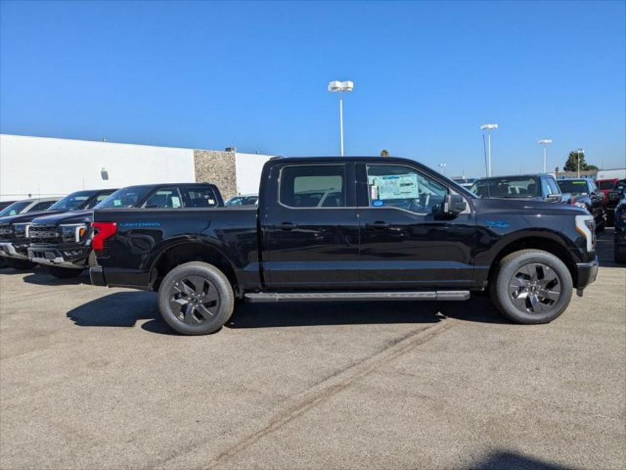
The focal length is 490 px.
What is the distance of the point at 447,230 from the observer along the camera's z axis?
18.3ft

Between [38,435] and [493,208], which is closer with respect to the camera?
[38,435]

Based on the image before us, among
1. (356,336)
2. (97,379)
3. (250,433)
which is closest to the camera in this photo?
(250,433)

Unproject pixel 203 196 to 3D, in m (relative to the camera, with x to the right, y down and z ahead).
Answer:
(-2.35, -0.84, 10.48)

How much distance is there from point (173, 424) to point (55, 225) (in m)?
6.85

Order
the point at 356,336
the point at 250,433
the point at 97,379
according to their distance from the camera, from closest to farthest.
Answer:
1. the point at 250,433
2. the point at 97,379
3. the point at 356,336

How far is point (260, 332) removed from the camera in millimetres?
5785

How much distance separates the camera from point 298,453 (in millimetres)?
3148

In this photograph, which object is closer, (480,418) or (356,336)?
(480,418)

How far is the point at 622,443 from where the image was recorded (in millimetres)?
3150

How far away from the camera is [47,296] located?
8.48 meters

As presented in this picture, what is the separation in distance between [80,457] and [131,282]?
9.42 feet

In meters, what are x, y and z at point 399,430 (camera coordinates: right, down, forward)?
(0.60, 1.36, 3.39)

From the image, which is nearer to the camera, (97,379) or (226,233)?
(97,379)

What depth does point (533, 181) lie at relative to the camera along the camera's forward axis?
11375 mm

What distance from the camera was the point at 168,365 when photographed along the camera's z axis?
15.9ft

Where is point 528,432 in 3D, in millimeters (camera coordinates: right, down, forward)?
(1471, 1344, 3326)

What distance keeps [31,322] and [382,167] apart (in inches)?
202

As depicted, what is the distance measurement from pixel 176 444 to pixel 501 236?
13.4ft

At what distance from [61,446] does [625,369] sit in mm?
4600

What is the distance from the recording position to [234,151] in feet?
159

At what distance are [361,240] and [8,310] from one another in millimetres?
5611

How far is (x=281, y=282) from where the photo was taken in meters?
5.72
